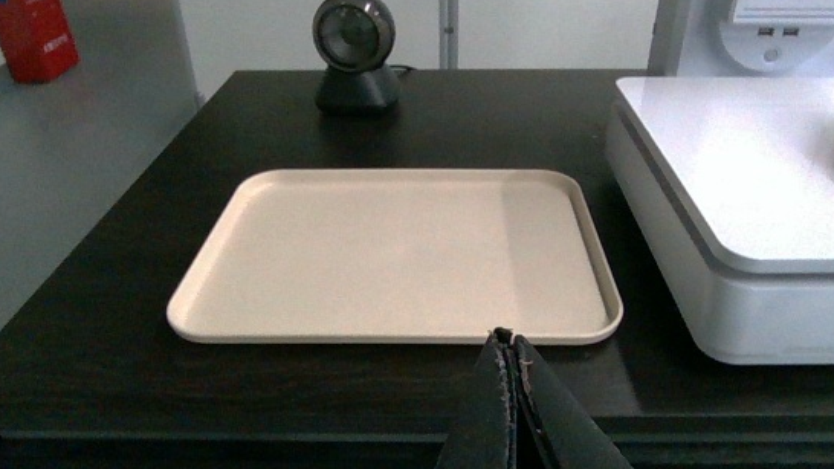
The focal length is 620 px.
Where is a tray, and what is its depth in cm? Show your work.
Position in the image: (315, 255)
Edge pixels: (198, 255), (604, 257)
Size in the image = √((604 - 198)² + (257 - 255)²) = 406 px
True size ≈ 30.3 cm
Distance = focal length × true size / size in the image = 620 × 30.3 / 406 = 46.3 cm
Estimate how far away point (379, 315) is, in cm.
41.7
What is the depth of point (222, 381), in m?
0.370
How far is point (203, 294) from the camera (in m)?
0.436
